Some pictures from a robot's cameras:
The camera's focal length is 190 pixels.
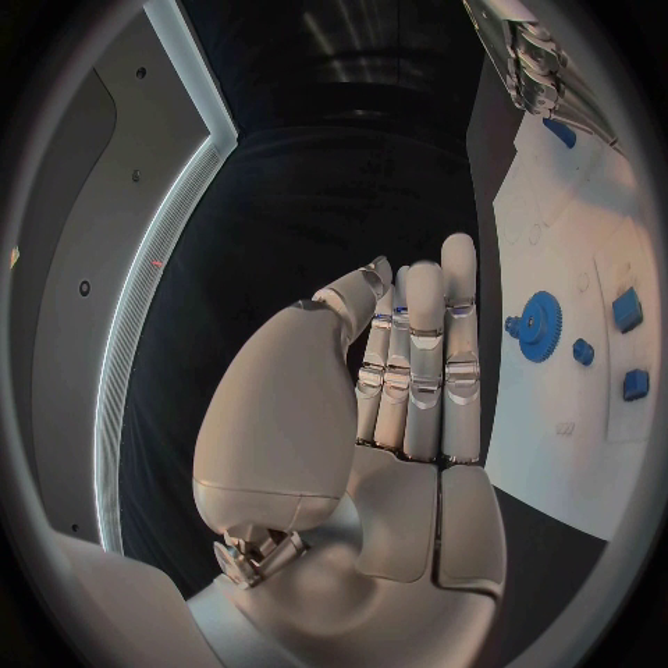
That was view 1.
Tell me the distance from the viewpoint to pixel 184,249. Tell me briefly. Depth: 98.2 centimeters.
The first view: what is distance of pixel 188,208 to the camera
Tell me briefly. About 102.2 centimeters.
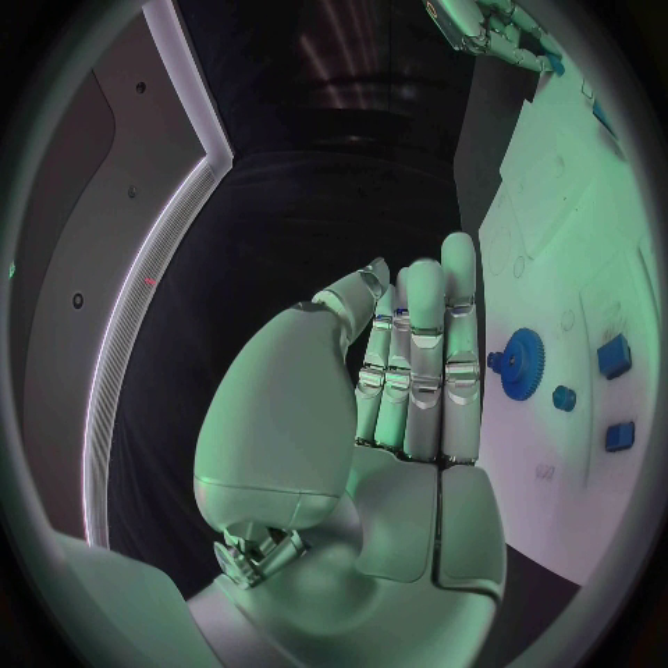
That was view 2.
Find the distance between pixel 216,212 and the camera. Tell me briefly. I'd estimate 106.5 centimeters.
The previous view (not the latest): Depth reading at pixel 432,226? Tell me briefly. About 63.0 centimeters from the camera.
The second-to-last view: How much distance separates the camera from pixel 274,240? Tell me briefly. Roughly 78.6 centimeters.
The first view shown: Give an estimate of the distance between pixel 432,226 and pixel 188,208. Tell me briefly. 157.9 centimeters or so.
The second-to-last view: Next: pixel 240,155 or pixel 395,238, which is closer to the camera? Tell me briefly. Closer: pixel 395,238
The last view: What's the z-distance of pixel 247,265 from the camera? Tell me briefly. It's about 83.1 centimeters away.
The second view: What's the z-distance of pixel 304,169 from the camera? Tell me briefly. I'd estimate 97.6 centimeters.
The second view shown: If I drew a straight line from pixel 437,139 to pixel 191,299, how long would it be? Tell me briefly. Somewhere around 154.0 centimeters.
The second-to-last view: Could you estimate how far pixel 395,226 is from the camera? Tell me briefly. It's about 66.5 centimeters away.
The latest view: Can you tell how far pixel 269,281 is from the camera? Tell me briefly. Close to 77.1 centimeters.
